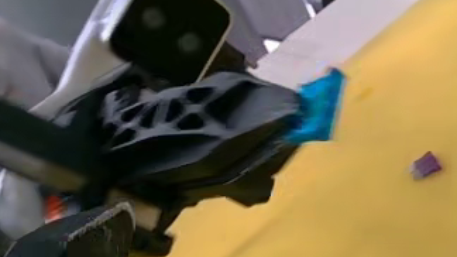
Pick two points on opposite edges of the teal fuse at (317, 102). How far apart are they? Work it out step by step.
True span ≈ 1.5 cm
Edges: (307, 141), (325, 76)
Apparent span = √((325 − 307)² + (141 − 76)²) = 67 px
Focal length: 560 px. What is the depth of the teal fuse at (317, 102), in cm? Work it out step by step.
Distance from the camera = focal length × true span ÷ apparent span = 560 × 1.5 ÷ 67 = 12.5 cm
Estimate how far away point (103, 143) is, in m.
0.175
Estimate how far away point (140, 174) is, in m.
0.165
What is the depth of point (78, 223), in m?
0.083
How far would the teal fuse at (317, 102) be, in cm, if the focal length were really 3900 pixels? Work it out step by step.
Distance from the camera = focal length × true span ÷ apparent span = 3900 × 1.5 ÷ 67 = 87.3 cm
